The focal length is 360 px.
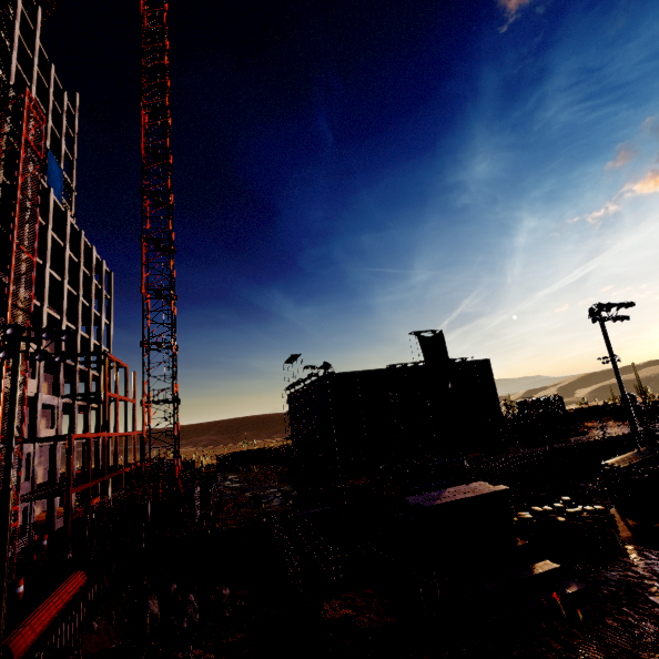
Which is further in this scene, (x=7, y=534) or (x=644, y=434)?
(x=644, y=434)

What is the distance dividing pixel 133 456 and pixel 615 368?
163 feet

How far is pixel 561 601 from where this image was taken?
11.1m

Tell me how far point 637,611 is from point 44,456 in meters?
49.7

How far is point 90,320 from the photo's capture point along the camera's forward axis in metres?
43.5

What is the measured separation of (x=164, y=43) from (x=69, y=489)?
4490 centimetres

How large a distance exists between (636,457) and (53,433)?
140 feet

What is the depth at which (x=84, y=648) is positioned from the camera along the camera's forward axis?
1658 cm

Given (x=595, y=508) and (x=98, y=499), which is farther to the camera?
(x=98, y=499)

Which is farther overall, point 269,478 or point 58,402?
point 269,478

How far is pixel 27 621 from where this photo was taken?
13419 millimetres

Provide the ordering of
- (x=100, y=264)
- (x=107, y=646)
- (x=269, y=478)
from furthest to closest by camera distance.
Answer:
(x=100, y=264)
(x=269, y=478)
(x=107, y=646)

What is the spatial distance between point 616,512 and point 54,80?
244 feet

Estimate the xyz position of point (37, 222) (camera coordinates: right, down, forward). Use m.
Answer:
(-20.97, -7.65, 25.59)

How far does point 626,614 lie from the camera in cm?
1047

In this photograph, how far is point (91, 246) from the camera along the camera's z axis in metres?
45.8

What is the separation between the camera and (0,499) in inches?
464

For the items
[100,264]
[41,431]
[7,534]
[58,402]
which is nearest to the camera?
[7,534]

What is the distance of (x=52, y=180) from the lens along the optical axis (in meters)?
40.5

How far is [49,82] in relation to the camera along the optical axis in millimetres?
45864

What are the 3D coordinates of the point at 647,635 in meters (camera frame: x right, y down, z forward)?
(8.50, 8.18, 9.39)

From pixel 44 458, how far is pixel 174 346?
872 inches

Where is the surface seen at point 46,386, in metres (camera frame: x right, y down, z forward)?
(-32.00, 6.48, 40.09)
